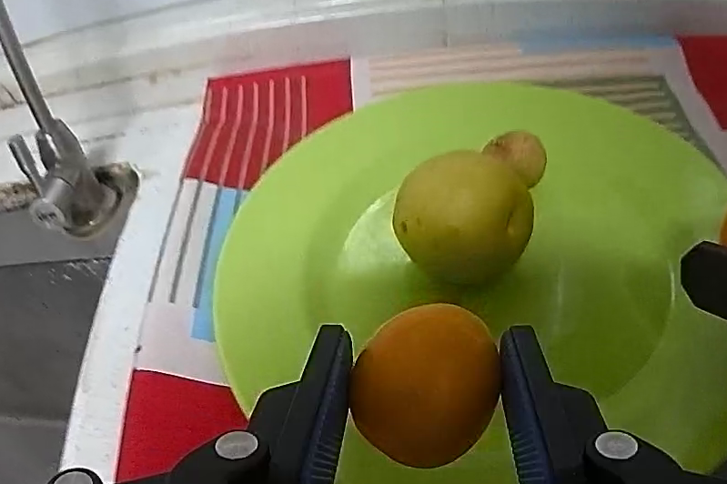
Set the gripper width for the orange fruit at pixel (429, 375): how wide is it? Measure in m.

0.030 m

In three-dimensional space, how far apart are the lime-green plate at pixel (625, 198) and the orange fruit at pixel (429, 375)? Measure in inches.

6.5 in

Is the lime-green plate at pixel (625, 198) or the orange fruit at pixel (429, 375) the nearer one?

The orange fruit

